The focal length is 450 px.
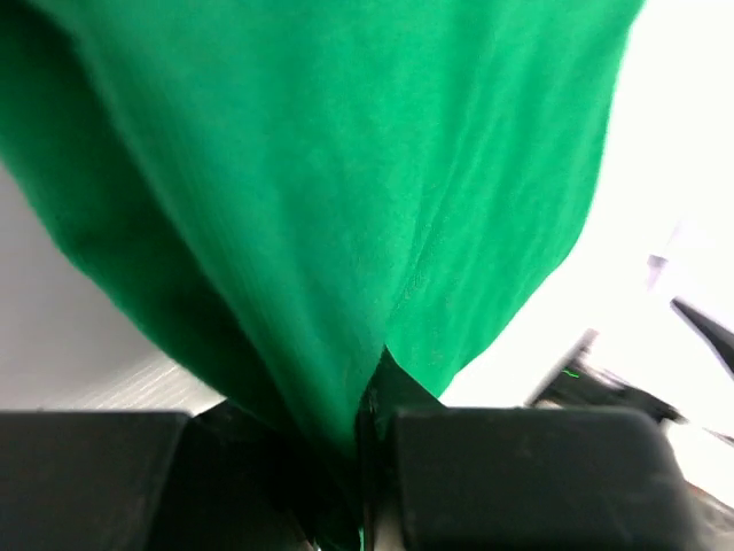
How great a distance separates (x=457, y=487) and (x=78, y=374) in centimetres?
12.2

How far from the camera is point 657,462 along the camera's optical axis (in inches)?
1.27

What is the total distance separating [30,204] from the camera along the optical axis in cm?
9.2

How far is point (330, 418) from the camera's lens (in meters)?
0.084

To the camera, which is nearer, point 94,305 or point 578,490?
point 578,490

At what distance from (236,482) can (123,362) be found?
0.305 ft

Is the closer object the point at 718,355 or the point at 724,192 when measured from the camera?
the point at 718,355

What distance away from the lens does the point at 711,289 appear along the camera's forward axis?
0.732 m

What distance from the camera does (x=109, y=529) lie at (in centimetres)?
2.9

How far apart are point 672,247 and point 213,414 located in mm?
874

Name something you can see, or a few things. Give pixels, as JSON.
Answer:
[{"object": "green cloth", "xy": [344, 207]}]

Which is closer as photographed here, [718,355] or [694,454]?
[718,355]

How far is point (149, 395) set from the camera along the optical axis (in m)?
0.141

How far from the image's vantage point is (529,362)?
0.495 m

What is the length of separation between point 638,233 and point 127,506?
652 mm

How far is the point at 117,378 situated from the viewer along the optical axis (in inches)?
5.09

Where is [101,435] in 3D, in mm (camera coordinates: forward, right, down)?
(33, -20, 11)

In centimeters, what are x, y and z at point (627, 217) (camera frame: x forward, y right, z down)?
(48.2, 28.9, -7.1)
